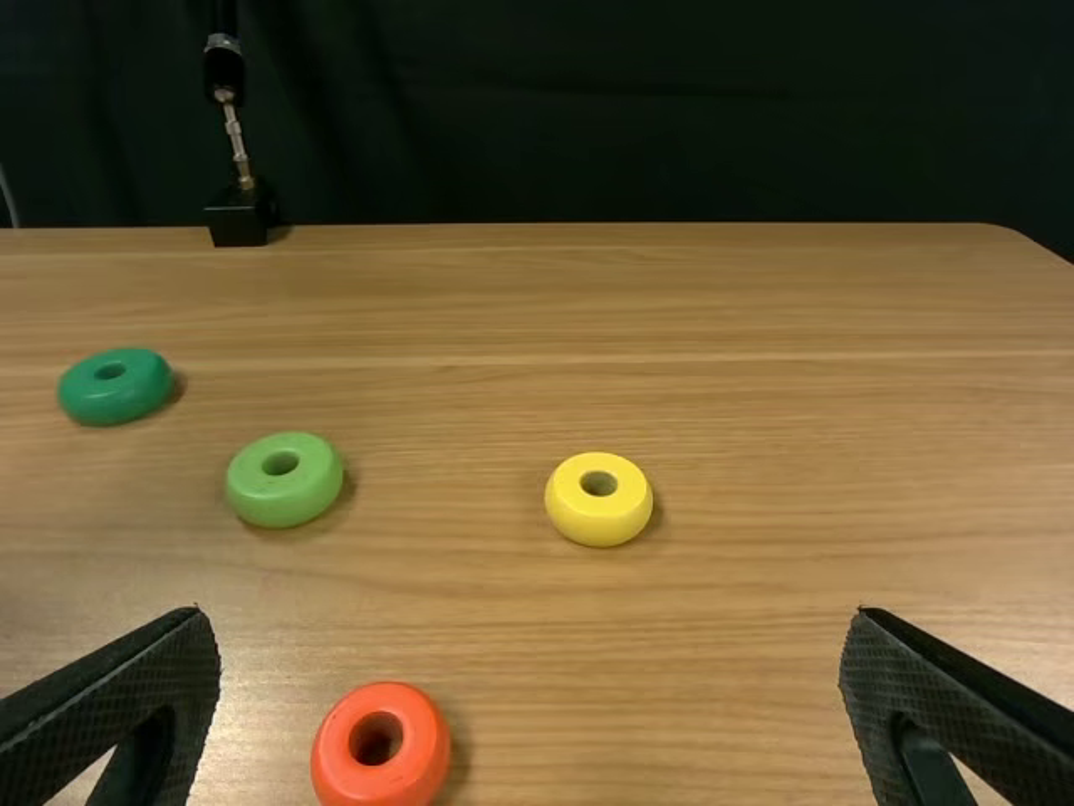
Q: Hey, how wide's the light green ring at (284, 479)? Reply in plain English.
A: 5.2 cm
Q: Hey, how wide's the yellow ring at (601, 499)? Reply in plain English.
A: About 4.7 cm across.
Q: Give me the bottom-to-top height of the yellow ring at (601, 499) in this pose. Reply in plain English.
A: It stands 2.1 cm high.
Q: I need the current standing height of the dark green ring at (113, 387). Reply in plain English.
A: I'd say 2.0 cm.
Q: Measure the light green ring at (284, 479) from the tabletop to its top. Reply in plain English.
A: It stands 2.1 cm high.
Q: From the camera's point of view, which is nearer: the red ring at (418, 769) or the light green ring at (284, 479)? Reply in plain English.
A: The nearer one is the red ring.
